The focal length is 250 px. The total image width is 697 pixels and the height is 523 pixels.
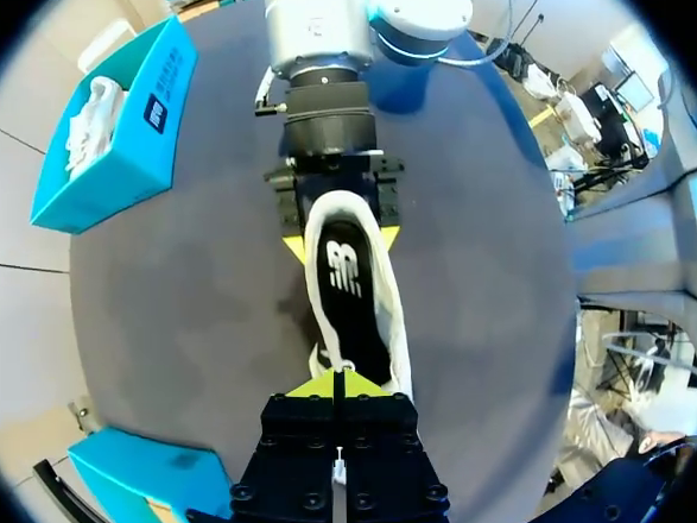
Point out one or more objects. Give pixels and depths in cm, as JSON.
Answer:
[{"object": "dark insole", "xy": [347, 279], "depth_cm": 26.0}]

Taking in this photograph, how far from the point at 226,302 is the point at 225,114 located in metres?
0.294

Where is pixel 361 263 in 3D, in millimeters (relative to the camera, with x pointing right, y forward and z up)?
(14, 262, -2)

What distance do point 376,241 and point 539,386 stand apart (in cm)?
38.1

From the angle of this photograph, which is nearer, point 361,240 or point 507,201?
point 361,240

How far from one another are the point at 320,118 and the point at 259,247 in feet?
0.633

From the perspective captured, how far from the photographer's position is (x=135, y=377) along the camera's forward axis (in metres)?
0.264

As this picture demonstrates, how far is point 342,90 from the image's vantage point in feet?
0.551

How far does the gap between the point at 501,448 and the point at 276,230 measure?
498 mm

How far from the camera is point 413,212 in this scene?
1.022 ft

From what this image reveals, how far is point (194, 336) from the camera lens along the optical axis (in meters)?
0.280

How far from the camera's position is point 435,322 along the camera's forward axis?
0.297m

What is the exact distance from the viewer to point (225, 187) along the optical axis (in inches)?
12.01

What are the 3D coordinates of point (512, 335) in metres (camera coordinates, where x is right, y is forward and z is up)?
(0.241, 0.299, -0.105)

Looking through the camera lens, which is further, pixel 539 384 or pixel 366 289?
pixel 539 384

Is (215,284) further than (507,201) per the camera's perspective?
No

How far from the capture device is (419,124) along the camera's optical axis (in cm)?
32.8

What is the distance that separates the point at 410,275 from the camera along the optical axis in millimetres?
302
